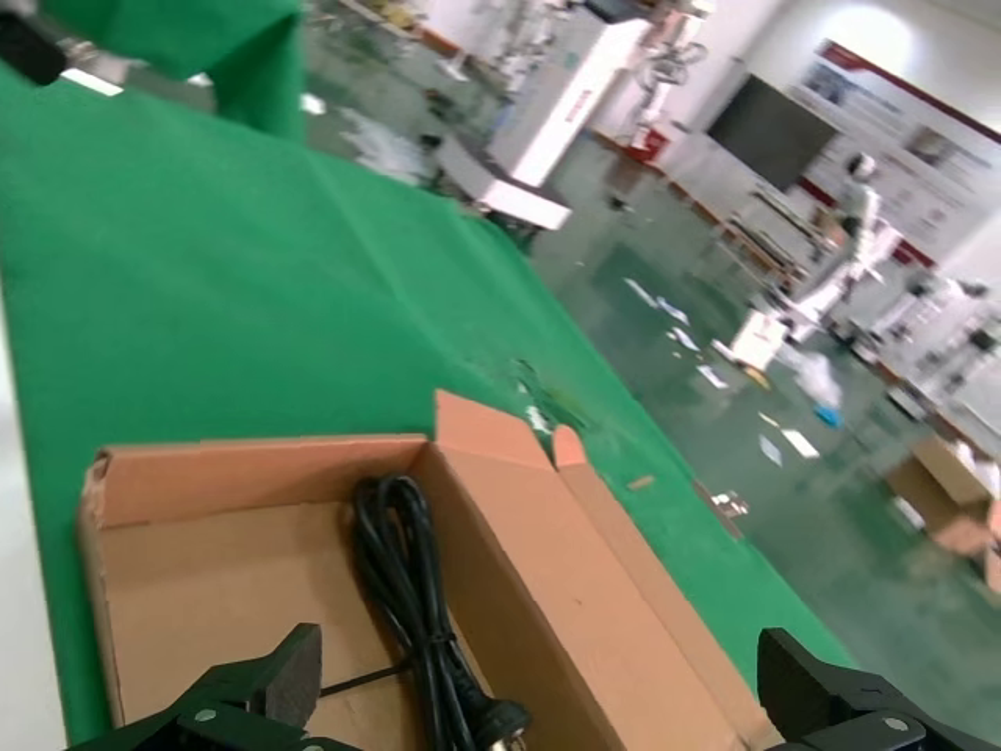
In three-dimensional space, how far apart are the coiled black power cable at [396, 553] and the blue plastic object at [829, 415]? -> Approximately 4329 millimetres.
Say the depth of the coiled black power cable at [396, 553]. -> 329 millimetres, roughly.
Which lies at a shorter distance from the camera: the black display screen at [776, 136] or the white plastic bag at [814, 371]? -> The white plastic bag, it seems.
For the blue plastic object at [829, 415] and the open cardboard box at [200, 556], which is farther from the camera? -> The more distant is the blue plastic object.
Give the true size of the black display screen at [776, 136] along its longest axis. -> Somewhere around 963 millimetres.
